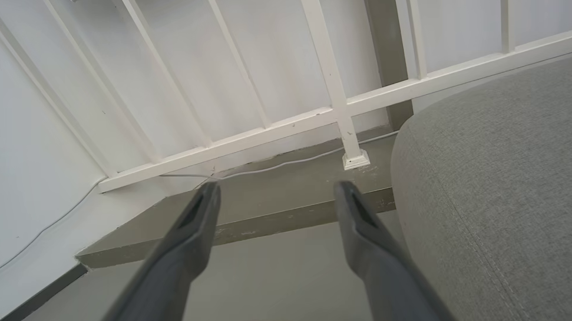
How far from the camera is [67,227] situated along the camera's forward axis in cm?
90.7

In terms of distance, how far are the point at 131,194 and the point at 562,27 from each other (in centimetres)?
130.6

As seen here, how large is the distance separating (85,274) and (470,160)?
1.168 meters

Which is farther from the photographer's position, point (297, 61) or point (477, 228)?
point (297, 61)

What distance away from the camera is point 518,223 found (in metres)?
0.226

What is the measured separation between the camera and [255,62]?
933mm

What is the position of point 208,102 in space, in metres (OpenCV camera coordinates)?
(-0.272, -0.205, 1.010)

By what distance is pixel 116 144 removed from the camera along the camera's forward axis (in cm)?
94.3

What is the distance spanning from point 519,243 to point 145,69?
1063mm

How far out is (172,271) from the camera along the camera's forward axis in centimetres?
6.9

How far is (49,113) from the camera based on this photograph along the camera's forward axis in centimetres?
81.6

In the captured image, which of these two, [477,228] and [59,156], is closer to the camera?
[477,228]

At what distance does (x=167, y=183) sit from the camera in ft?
3.519

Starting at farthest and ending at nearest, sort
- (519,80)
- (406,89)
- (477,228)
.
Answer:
(406,89) → (519,80) → (477,228)

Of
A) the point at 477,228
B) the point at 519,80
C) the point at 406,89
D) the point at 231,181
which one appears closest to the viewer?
the point at 477,228

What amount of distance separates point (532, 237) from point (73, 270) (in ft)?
3.998

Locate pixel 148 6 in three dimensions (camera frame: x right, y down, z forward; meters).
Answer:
(-0.421, -0.476, 0.864)

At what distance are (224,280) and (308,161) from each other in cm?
43.3

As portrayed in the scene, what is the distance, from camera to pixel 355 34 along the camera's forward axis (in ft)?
2.874

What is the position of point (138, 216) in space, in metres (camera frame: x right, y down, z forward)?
(-0.545, 0.209, 1.028)

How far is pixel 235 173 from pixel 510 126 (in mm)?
780

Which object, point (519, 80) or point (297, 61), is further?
point (297, 61)

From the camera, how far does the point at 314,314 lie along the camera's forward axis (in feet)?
1.820
